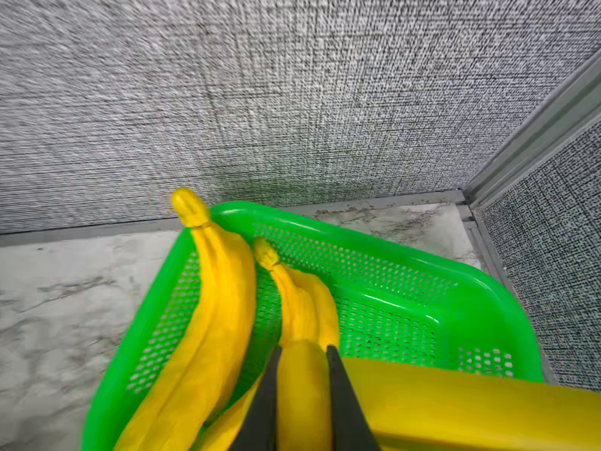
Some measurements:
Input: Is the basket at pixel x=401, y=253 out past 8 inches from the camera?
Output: Yes.
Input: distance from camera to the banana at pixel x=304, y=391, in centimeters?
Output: 7.1 centimeters.
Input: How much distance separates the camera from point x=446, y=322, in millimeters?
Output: 324 millimeters.
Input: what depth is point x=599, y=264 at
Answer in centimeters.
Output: 29.6 centimeters.
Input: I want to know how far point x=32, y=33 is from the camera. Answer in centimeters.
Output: 19.0 centimeters.
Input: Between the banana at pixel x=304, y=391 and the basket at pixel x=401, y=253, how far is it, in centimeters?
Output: 22.8 centimeters.
